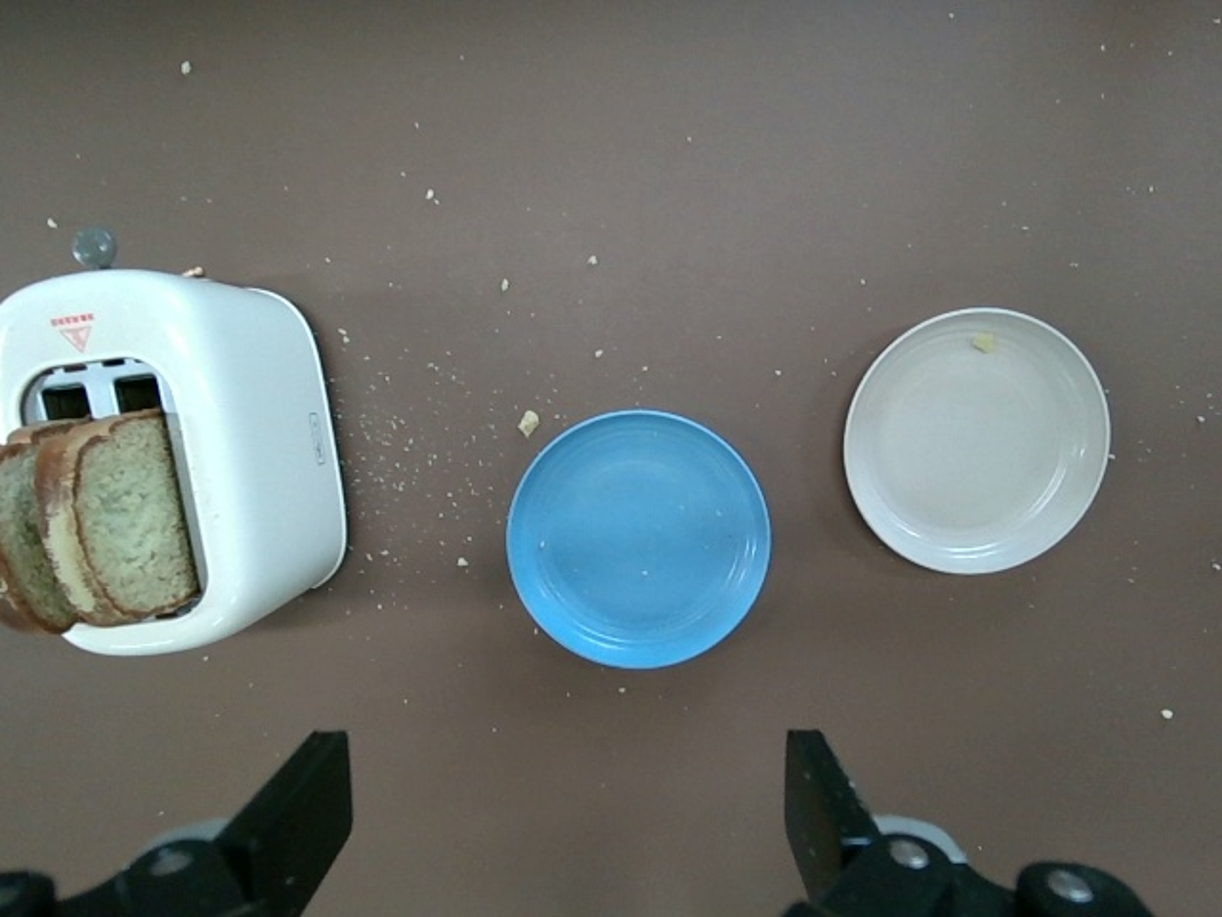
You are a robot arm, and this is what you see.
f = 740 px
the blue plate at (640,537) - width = 196 mm
